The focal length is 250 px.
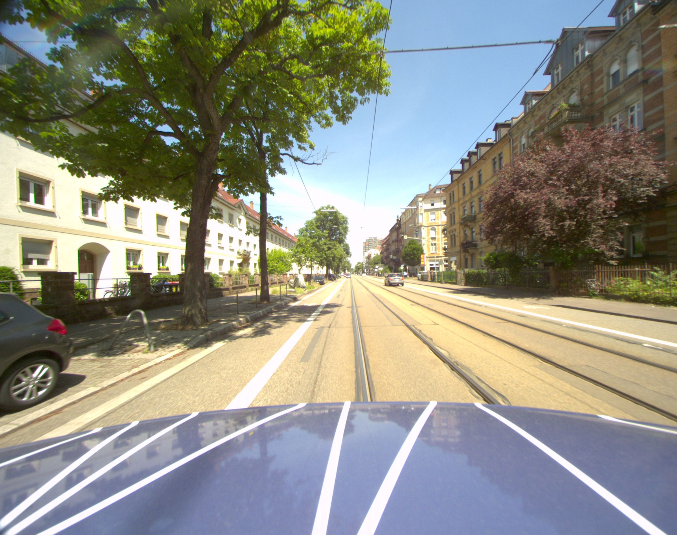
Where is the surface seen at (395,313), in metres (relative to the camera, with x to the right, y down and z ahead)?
(2.35, 1.88, 10.20)

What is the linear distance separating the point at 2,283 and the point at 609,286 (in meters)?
24.9

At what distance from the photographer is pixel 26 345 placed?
334cm

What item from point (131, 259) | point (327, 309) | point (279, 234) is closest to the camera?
point (327, 309)

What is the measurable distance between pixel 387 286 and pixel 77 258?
999 inches

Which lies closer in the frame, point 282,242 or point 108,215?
point 108,215

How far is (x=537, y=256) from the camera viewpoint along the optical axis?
1352cm

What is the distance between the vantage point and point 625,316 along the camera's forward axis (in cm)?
773

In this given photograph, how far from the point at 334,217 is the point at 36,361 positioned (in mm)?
46532

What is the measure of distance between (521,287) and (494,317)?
33.9 feet

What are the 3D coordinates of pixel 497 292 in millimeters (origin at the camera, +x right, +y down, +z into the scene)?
(11027, 1725, 17025)

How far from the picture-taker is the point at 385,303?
13453 millimetres

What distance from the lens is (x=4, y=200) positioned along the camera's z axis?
1165cm

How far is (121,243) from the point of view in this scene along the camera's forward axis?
1717cm

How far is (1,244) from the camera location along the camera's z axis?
11480mm

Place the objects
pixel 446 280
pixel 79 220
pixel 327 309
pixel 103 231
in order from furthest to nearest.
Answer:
1. pixel 446 280
2. pixel 103 231
3. pixel 79 220
4. pixel 327 309

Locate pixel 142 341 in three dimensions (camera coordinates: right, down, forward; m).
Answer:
(-4.17, 1.60, 5.56)

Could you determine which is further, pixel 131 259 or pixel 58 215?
pixel 131 259

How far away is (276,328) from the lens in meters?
8.39

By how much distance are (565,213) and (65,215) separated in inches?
989

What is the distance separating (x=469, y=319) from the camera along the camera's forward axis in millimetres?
8386

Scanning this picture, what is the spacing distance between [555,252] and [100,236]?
84.0ft

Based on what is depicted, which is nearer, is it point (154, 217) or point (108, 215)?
point (108, 215)
